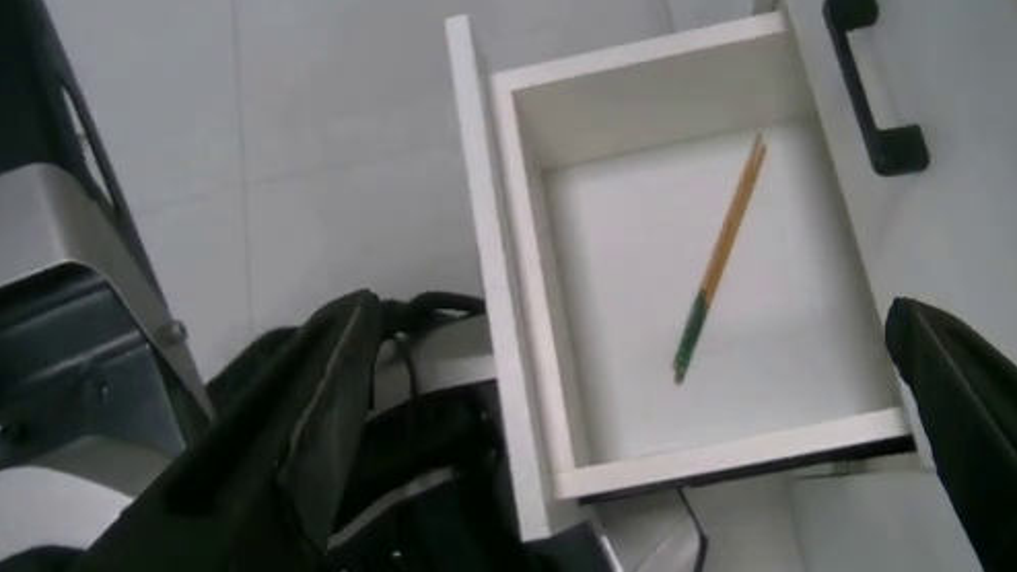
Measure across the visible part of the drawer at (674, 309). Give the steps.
True size: about 31.8 cm
Opposite edges: (612, 51), (714, 475)
Apparent size = sqrt((714 - 612)^2 + (475 - 51)^2) = 436 px
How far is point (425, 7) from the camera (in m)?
1.13
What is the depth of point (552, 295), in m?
0.54
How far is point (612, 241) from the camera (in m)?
0.61
